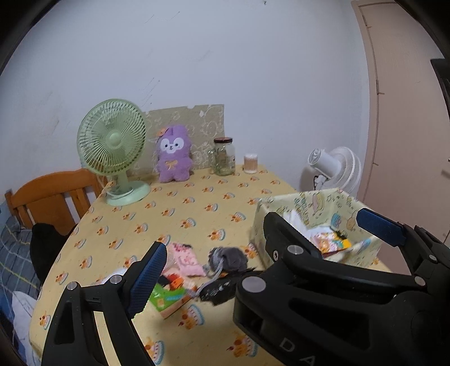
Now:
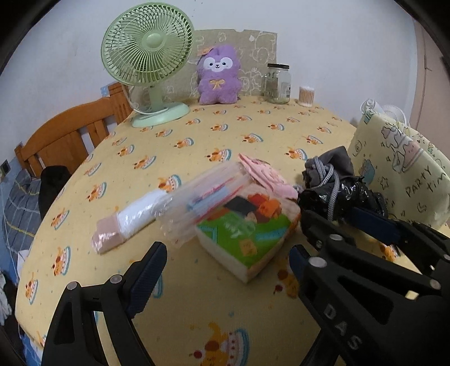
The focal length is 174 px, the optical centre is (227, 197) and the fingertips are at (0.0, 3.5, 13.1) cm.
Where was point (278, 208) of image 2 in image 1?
[181, 283]
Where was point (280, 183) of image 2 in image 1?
[189, 265]
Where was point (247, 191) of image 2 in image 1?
[168, 272]
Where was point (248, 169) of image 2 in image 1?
[173, 256]
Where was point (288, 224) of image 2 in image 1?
[185, 292]
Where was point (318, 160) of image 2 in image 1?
[215, 253]
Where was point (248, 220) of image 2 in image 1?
[165, 289]
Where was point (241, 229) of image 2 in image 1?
[160, 293]
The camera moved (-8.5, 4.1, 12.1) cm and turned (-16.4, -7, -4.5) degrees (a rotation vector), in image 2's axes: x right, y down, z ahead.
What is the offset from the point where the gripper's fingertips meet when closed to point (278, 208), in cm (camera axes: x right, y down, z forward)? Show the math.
Match in image 1: (181, 283)
Lens distortion: too large to triangulate
Depth ≈ 13.5 cm
Right of the camera ≈ 4.1 cm
Down from the camera ≈ 0.9 cm
From the fingertips = (right, down, depth) − fingertips = (4.1, 0.9, 13.5) − (0.0, 3.5, 13.1) = (4.1, -2.6, 0.4) cm
Would closing now pinch that exact spot? no
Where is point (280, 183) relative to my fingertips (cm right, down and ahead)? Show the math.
Match in image 1: (189, 265)
Lens distortion: too large to triangulate
Depth ≈ 16.8 cm
Right of the camera ≈ 5.4 cm
Down from the camera ≈ -1.3 cm
From the fingertips = (right, down, depth) − fingertips = (5.4, -1.3, 16.8) − (0.0, 3.5, 13.1) = (5.4, -4.8, 3.7) cm
Would closing now pinch that exact spot? no
